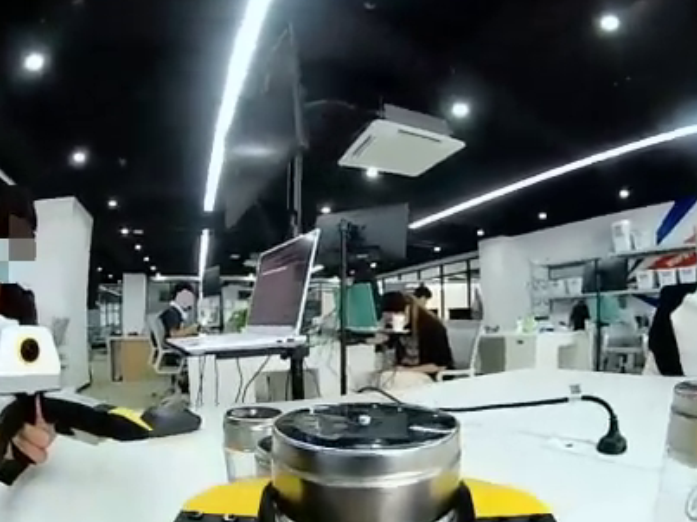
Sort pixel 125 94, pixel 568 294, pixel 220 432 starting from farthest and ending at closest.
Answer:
pixel 568 294 → pixel 125 94 → pixel 220 432

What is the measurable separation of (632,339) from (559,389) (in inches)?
151.02

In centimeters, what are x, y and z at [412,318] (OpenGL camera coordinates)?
(42.0, -37.7, -235.1)

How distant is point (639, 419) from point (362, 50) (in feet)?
9.629

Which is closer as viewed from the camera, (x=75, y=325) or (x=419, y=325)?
(x=419, y=325)

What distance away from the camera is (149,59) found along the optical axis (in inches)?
92.15

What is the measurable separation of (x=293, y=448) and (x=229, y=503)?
0.077ft

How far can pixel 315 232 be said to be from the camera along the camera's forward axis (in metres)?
0.810

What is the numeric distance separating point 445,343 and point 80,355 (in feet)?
15.464

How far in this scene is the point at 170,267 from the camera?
19.147 ft

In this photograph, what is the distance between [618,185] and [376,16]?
3.994 m

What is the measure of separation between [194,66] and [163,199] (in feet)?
9.165

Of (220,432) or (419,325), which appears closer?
(220,432)

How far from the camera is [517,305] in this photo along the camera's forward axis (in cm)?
520.9

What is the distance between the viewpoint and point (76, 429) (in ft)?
0.787

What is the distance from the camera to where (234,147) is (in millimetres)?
1071

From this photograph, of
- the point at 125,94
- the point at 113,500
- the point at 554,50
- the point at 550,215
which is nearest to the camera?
the point at 113,500

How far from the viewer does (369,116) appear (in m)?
3.168

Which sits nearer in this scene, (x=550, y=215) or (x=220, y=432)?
(x=220, y=432)

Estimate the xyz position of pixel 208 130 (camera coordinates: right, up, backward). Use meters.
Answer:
(-1.463, 1.415, -3.489)

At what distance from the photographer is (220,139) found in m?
3.006

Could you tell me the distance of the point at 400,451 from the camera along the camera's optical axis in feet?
0.251

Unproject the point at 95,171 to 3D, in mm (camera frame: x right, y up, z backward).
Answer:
(-3220, 1280, -3790)
